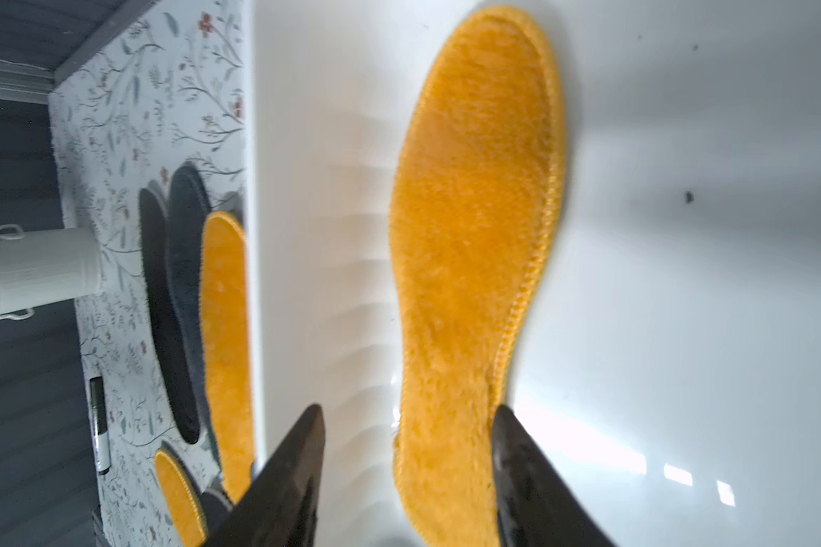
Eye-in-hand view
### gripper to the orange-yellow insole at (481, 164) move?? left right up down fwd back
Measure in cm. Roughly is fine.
The orange-yellow insole at (481, 164) is 3 cm right, 4 cm up and 7 cm forward.

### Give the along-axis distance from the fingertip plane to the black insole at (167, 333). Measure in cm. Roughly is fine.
21 cm more.

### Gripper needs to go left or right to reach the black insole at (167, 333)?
Should be left.

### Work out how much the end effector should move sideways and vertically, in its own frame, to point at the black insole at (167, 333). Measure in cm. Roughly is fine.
The alignment correction needed for the black insole at (167, 333) in the gripper's own frame is 24 cm left and 16 cm down.

